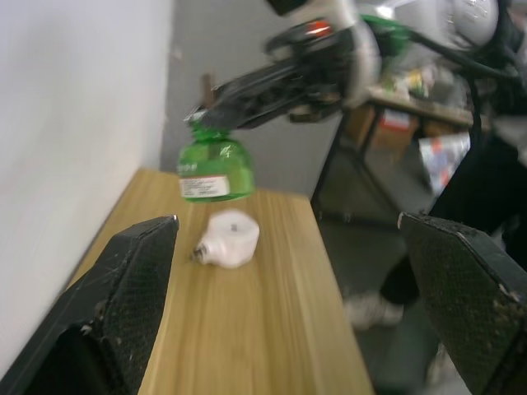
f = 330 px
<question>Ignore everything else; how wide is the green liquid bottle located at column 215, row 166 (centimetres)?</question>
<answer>4.5 cm wide.</answer>
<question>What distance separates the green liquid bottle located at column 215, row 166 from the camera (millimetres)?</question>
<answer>199 mm.</answer>
